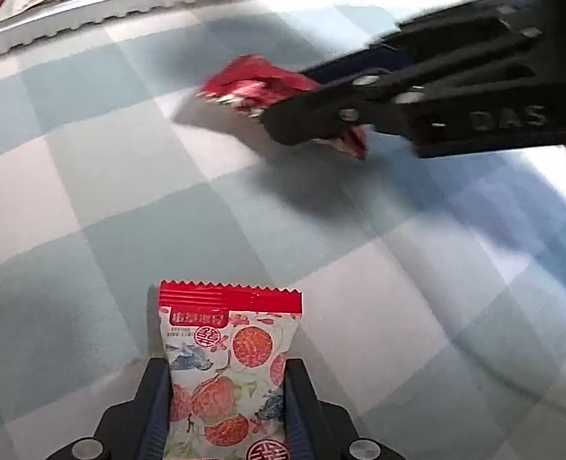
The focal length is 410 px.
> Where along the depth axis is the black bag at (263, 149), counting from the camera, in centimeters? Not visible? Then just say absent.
absent
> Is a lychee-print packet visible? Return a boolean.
true
